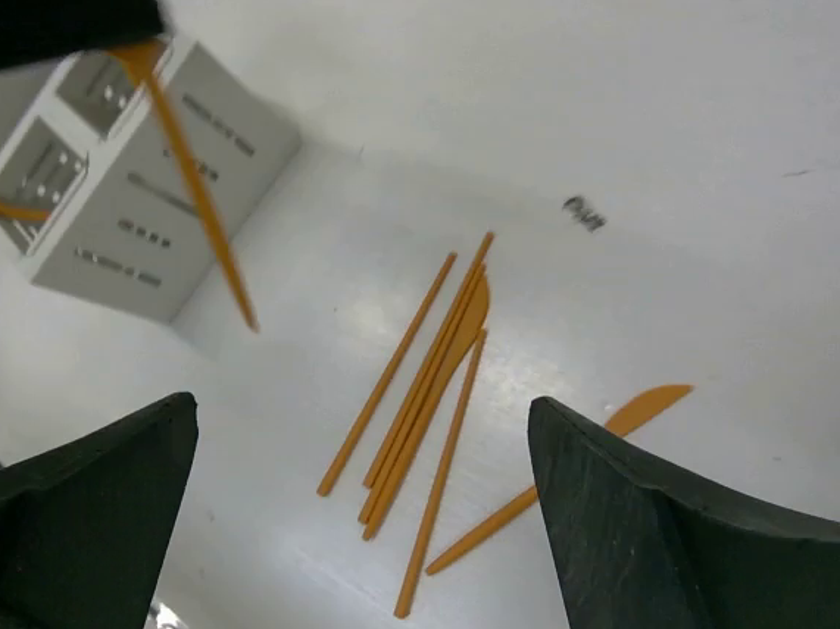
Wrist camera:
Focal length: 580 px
Aligning the TCP with the knife near (634, 419) requires a shift to the right.
Horizontally, the white caddy near (149, 191) is offset from the gripper to the left.
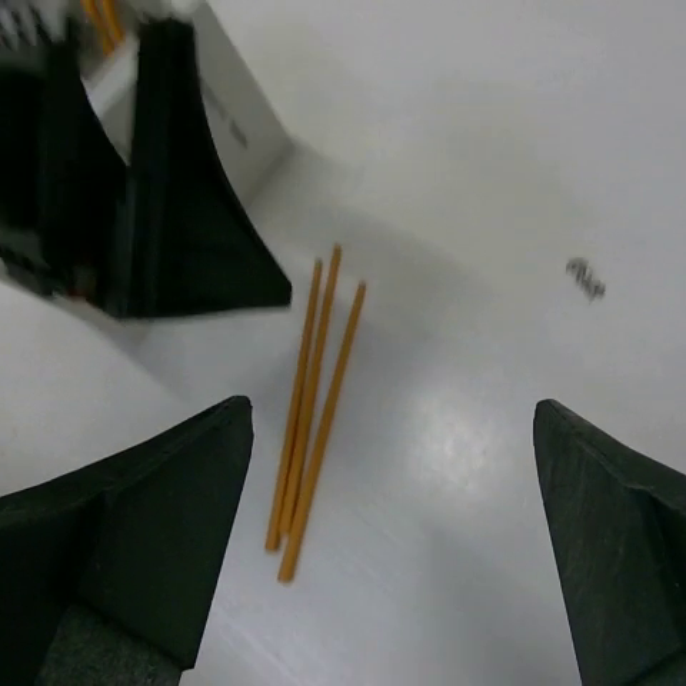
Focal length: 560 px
Aligning the TCP with the white caddy near (222, 100) requires a shift to the left.
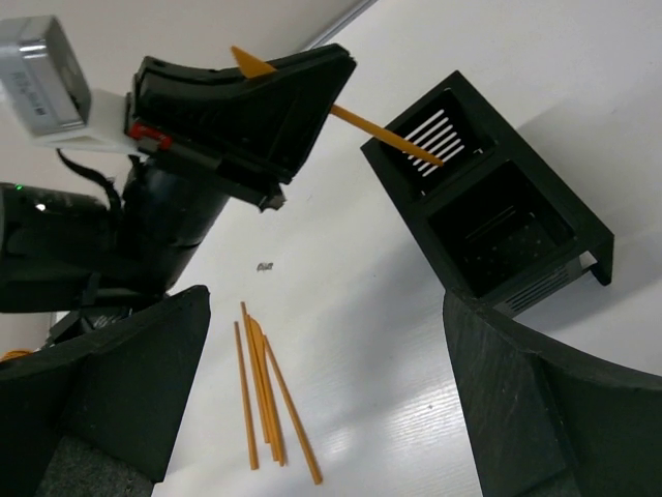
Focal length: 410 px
Aligning the TCP with the thin orange stick near (393, 137) requires a shift to the right.
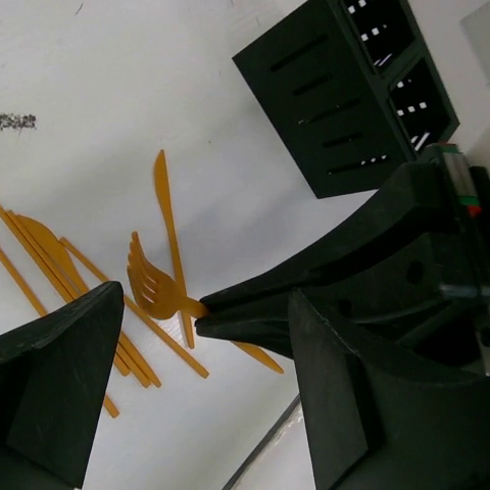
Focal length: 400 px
Aligning the TCP with the fork requires a shift to the left.
